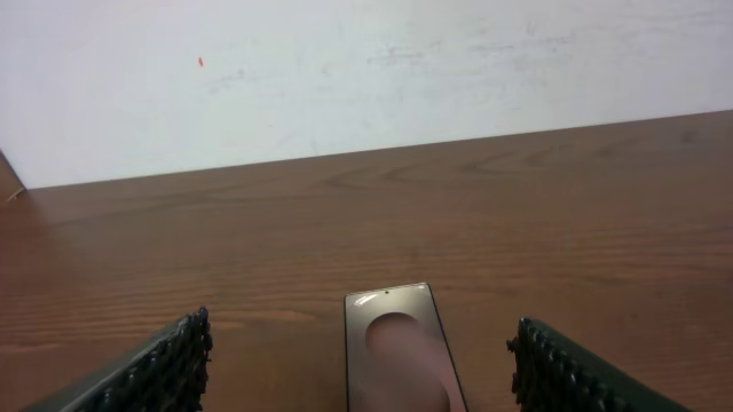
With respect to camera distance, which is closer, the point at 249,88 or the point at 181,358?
the point at 181,358

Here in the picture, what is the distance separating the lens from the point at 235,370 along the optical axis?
284mm

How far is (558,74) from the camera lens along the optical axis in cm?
58.1

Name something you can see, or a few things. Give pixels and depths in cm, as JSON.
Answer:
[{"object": "pale wall", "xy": [345, 69], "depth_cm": 55.5}]

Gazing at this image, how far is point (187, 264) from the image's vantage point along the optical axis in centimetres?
40.2

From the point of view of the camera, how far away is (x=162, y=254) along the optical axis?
16.68 inches

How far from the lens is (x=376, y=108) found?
0.588 m

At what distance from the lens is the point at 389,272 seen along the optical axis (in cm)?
36.1

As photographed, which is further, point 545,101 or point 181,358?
point 545,101

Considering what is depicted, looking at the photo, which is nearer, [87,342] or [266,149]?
[87,342]

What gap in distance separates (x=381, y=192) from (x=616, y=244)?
10.62 inches

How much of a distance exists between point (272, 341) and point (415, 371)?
120mm

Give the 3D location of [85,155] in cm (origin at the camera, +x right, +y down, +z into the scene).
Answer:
(-45.7, -8.2, 59.2)

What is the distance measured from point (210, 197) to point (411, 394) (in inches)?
16.03

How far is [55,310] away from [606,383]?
0.462 m

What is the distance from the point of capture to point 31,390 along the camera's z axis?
0.934 feet

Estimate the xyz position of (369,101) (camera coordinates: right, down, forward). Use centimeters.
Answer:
(0.0, -16.4, 58.2)

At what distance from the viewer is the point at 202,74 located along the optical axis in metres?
0.545
